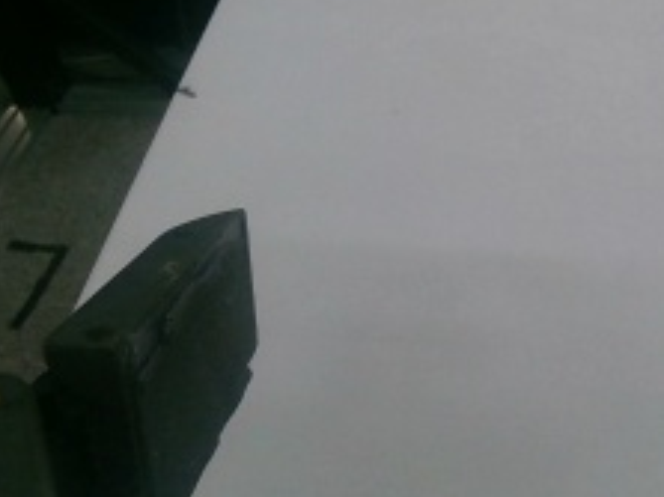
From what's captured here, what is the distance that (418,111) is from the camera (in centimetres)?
23.7

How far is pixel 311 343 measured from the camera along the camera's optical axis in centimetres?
17.5

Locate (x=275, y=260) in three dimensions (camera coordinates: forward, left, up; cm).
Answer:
(19.5, 1.6, -0.3)

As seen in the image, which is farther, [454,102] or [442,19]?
[442,19]

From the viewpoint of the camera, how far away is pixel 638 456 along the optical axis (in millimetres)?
145

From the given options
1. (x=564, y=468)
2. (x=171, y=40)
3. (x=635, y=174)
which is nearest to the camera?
(x=564, y=468)

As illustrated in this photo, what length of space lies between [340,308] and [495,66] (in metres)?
0.13

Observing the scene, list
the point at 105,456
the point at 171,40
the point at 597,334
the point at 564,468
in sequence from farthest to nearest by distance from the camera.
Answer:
the point at 171,40 → the point at 597,334 → the point at 564,468 → the point at 105,456

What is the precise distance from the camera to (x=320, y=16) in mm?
282

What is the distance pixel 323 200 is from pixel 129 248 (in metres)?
0.06

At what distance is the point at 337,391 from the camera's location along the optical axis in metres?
0.16

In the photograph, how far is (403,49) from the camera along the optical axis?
0.26 meters

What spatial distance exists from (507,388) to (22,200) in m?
1.26

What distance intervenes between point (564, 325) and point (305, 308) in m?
0.07

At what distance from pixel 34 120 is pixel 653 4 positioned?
1326 mm

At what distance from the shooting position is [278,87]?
0.25 metres

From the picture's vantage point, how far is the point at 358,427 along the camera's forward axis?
15.7cm

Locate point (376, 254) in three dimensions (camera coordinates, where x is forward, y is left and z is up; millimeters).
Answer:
(193, -14, -2)

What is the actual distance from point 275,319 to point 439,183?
7.2 cm

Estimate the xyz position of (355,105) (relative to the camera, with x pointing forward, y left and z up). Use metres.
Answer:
(0.240, -0.010, 0.053)

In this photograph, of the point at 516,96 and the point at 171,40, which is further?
the point at 171,40

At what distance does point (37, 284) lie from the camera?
3.722ft

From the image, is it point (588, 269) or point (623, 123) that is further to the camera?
point (623, 123)
